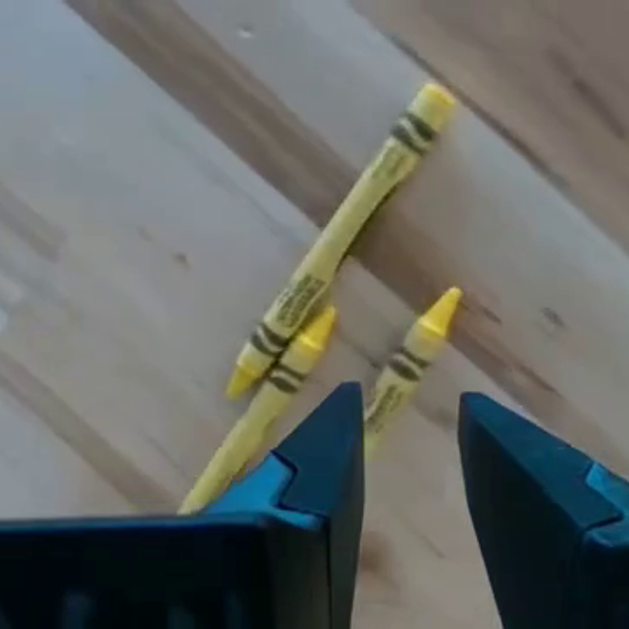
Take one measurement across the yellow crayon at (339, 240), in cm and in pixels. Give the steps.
True size: about 9.2 cm
Edge pixels: (232, 396), (443, 90)
Apparent size = sqrt((443 - 232)^2 + (396 - 90)^2) = 372 px
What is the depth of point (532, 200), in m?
0.131
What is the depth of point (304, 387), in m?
0.148
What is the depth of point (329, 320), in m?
0.142
